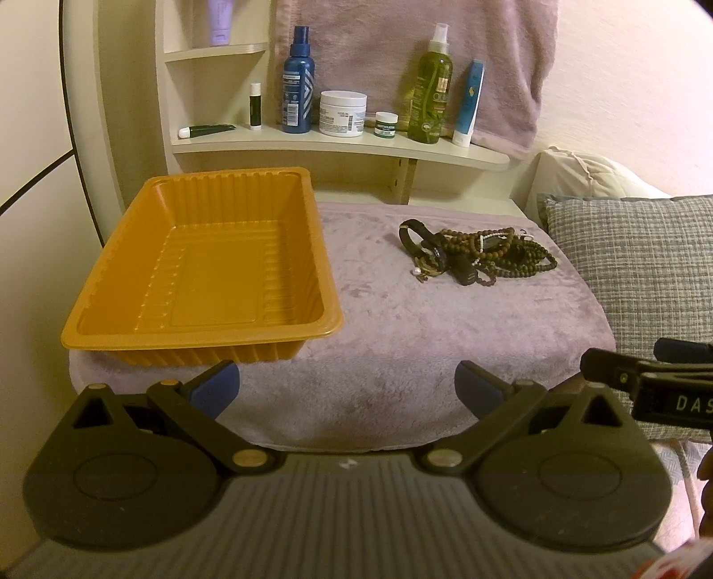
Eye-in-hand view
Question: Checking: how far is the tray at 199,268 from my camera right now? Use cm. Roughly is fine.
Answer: 33

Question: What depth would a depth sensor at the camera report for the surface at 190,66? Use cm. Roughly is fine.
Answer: 35

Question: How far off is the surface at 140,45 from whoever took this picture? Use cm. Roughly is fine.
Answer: 32

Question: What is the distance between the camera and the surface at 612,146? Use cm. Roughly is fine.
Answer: 49

